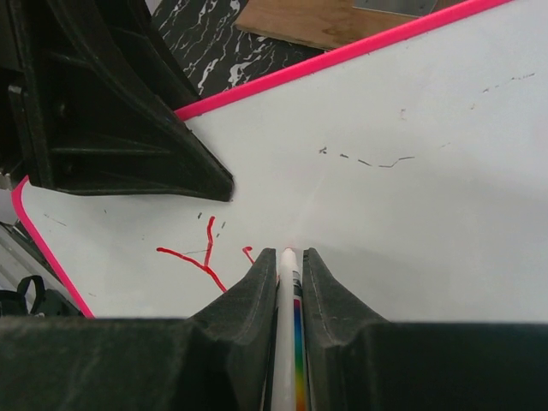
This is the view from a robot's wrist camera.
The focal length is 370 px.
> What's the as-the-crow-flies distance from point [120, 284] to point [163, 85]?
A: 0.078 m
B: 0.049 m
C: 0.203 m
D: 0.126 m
D
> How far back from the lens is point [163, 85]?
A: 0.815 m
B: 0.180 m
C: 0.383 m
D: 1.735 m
B
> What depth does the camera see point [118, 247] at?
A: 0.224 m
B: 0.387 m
A
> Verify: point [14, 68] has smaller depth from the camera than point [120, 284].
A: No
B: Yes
B
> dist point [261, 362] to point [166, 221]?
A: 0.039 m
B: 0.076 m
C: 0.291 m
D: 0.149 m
D
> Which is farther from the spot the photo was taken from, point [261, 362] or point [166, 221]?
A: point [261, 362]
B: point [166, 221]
B
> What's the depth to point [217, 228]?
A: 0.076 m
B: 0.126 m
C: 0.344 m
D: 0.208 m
D
